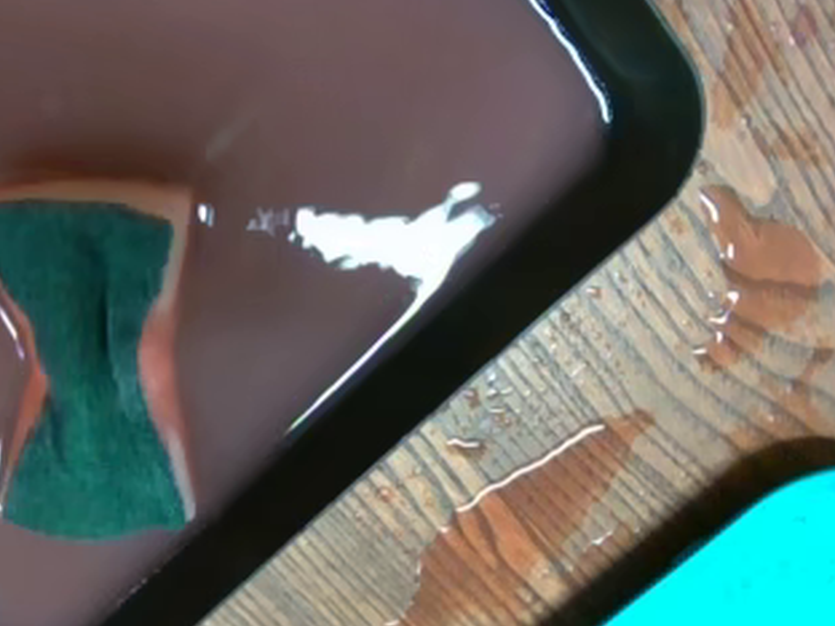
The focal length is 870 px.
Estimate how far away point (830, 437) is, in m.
0.286
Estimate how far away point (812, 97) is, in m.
0.245
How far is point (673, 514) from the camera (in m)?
0.290
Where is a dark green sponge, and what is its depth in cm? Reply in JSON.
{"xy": [73, 252], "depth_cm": 20.4}
